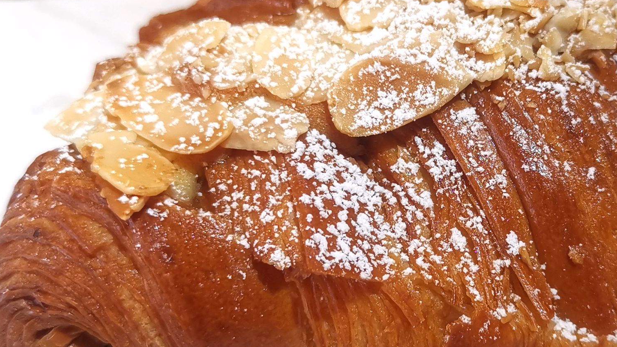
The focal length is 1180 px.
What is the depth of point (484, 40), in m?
0.202
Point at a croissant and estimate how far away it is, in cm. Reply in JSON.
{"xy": [380, 186], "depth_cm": 19.9}
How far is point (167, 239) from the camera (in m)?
0.188
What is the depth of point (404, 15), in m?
0.204
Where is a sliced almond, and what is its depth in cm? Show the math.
Pixel: (391, 93)
Edge pixels: (328, 108), (469, 74)
Size in pixels = sqrt((469 - 328)^2 + (108 - 74)^2) = 145 px
Actual size: about 2.4 cm
Distance from the camera = focal length * actual size / size in pixels = 1180 * 2.4 / 145 = 19.5 cm
